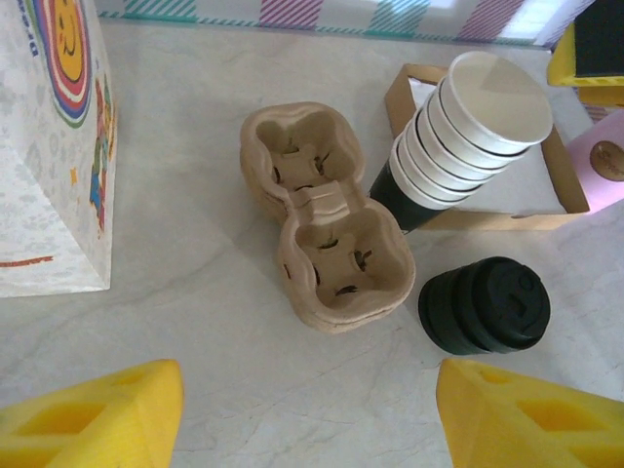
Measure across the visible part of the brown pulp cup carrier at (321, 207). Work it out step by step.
Actual size ≈ 21.8 cm
Edges: (280, 105), (368, 321)
Size in pixels = sqrt((368 - 280)^2 + (321 - 105)^2) = 233 px
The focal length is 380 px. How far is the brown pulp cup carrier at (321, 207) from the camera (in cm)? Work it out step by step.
Depth = focal length * actual size / size in pixels = 380 * 21.8 / 233 = 35.6 cm
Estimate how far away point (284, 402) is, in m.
0.341
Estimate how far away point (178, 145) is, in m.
0.419
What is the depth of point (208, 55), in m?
0.483
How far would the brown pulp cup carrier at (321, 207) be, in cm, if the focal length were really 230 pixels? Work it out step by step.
Depth = focal length * actual size / size in pixels = 230 * 21.8 / 233 = 21.5 cm
